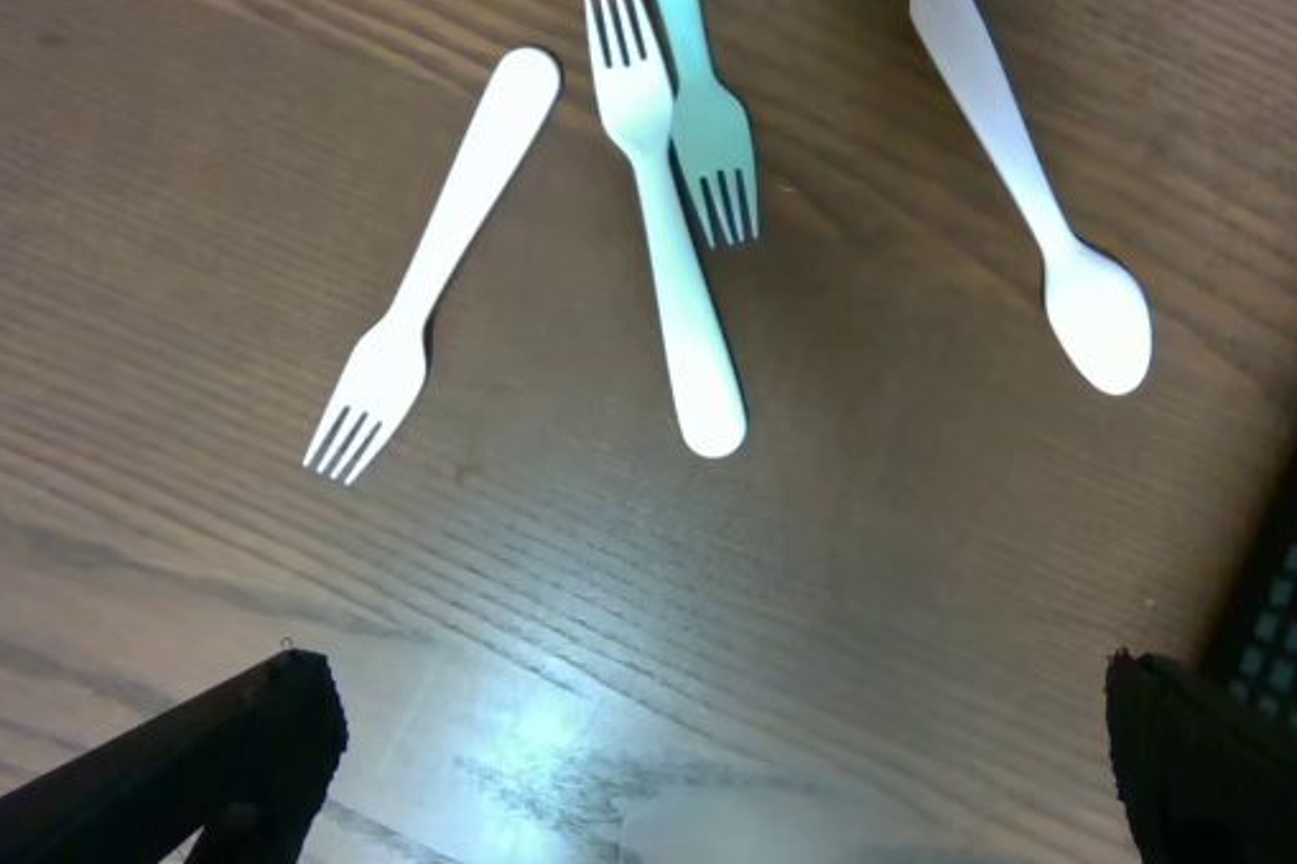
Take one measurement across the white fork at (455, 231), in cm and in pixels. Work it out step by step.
True size ≈ 16.4 cm
Opposite edges: (332, 479), (544, 55)
Apparent size = sqrt((544 - 332)^2 + (479 - 55)^2) = 474 px
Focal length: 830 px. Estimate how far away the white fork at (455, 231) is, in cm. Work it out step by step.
Depth = focal length * true size / apparent size = 830 * 16.4 / 474 = 28.7 cm
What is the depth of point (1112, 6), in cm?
29.2
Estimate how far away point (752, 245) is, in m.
0.29
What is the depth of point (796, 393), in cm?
28.9
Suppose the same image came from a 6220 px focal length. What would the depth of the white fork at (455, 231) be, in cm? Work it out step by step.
Depth = focal length * true size / apparent size = 6220 * 16.4 / 474 = 215.2 cm
